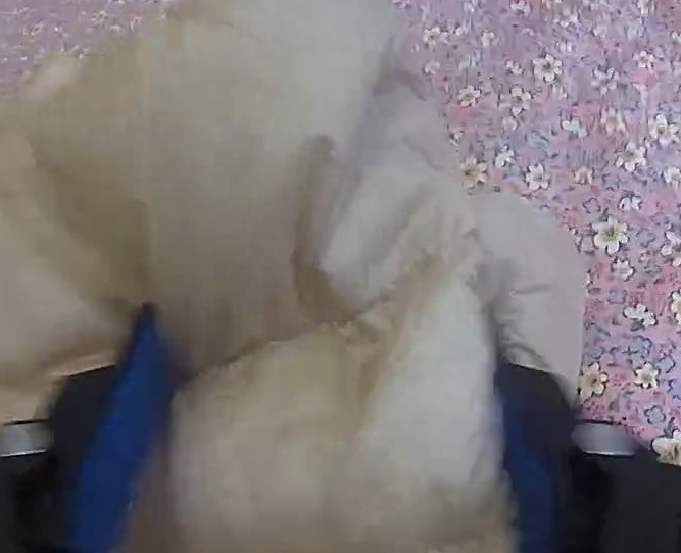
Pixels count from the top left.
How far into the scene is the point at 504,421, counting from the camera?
It's roughly 9.5 centimetres from the lens.
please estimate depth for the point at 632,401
Roughly 14.5 centimetres.
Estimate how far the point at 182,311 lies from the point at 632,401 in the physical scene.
Around 11.0 centimetres, point to point.
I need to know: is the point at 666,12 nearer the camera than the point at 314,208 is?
Nope
